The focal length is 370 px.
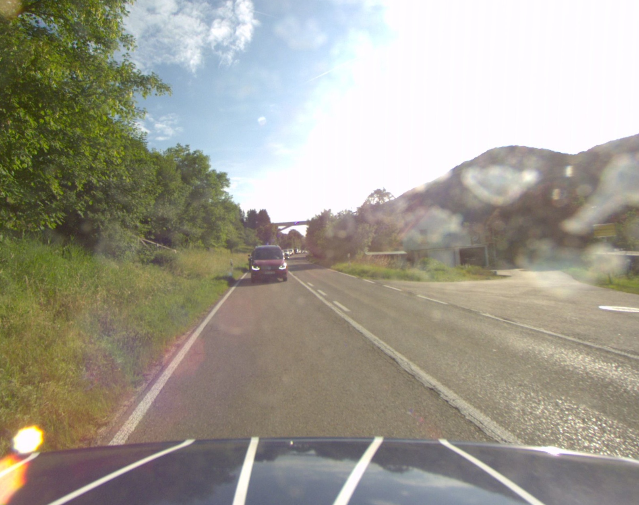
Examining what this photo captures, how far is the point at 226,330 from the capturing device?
24.7ft

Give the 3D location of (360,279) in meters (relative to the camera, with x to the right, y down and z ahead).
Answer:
(1.86, 1.36, 18.93)

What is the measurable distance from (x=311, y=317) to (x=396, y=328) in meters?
2.10

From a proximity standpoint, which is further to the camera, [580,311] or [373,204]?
[373,204]

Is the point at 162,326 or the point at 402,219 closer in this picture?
the point at 162,326

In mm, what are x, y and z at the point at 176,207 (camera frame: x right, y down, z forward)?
(-11744, -3685, 28132)

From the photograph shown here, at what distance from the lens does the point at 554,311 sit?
1024cm

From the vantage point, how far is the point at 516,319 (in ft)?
29.1

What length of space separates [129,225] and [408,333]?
1234cm

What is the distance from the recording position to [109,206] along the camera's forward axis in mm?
12638

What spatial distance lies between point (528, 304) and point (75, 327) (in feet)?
38.0

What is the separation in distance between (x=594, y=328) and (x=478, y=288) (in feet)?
26.2

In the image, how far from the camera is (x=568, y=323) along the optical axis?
338 inches

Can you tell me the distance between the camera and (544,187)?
167 ft

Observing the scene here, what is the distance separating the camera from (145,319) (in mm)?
7418

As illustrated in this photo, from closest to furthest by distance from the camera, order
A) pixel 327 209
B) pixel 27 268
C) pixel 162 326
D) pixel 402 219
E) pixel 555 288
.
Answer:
pixel 162 326
pixel 27 268
pixel 555 288
pixel 402 219
pixel 327 209

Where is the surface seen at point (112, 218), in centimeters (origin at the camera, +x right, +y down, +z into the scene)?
(-791, -132, 1276)

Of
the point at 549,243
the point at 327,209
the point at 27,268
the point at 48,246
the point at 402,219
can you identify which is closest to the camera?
the point at 27,268

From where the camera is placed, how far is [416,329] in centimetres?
760

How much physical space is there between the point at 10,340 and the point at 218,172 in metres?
37.1

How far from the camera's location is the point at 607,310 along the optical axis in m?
11.0

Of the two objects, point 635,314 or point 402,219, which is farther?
point 402,219

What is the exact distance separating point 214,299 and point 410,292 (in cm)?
673
